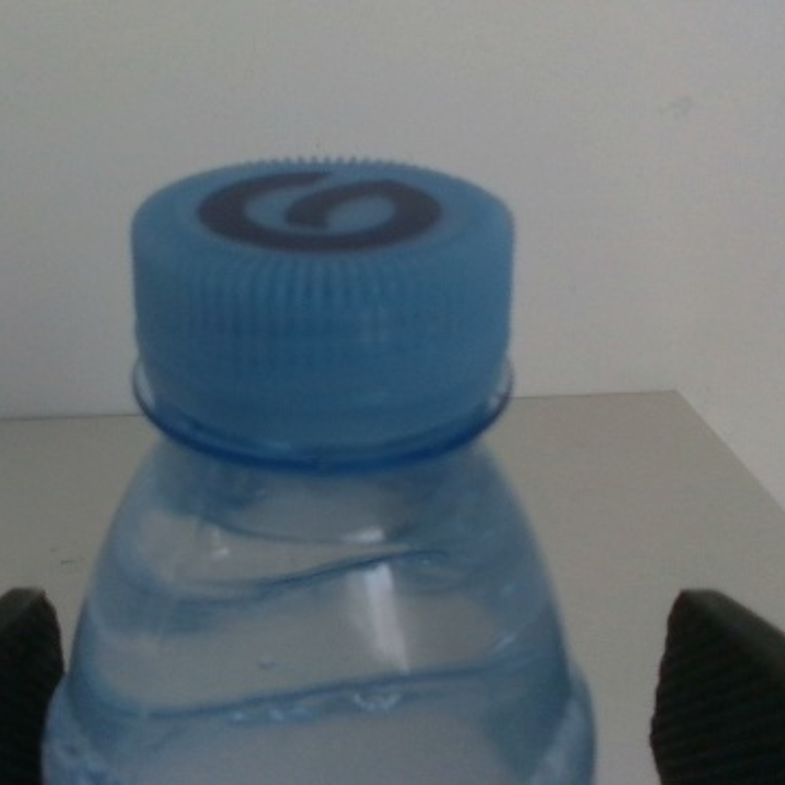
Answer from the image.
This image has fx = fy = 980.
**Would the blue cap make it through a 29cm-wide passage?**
yes

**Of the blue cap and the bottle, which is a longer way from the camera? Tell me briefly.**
The blue cap is more distant.

